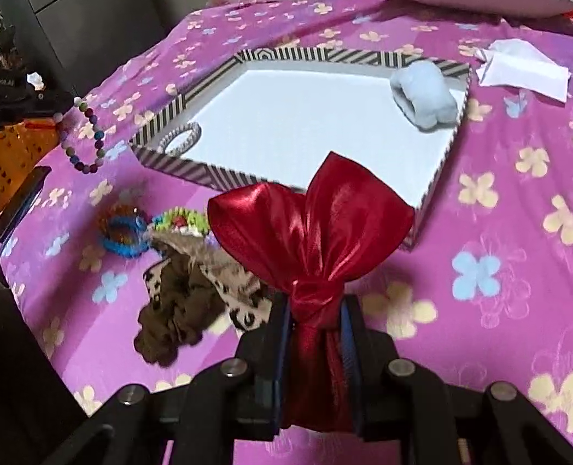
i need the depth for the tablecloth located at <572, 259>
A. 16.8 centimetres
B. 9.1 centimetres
A. 16.8 centimetres

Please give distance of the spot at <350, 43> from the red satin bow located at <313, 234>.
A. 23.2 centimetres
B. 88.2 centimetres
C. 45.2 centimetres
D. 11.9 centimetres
C. 45.2 centimetres

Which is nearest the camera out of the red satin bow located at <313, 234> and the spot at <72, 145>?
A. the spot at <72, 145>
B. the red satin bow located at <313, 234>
B. the red satin bow located at <313, 234>

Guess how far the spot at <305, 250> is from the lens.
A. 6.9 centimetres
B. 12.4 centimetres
B. 12.4 centimetres

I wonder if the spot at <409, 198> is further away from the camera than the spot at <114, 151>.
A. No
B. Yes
A. No

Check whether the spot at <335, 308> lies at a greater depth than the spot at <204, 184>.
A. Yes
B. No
B. No

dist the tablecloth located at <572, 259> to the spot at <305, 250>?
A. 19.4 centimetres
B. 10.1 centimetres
A. 19.4 centimetres

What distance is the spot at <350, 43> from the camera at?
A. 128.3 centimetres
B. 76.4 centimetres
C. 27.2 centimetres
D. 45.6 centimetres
D. 45.6 centimetres

